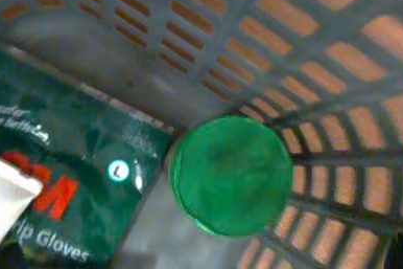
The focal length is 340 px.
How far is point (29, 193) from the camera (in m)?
0.222
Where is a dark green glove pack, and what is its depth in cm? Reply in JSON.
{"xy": [63, 170], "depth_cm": 23.2}
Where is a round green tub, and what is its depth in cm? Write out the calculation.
Pixel: (229, 177)
Endpoints: (179, 205), (285, 149)
Apparent size = sqrt((285 - 179)**2 + (205 - 149)**2) = 120 px
Physical size ~ 6.8 cm
Distance from the camera = focal length * physical size / apparent size = 340 * 6.8 / 120 = 19.3 cm
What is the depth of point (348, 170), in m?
0.192
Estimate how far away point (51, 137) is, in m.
0.231
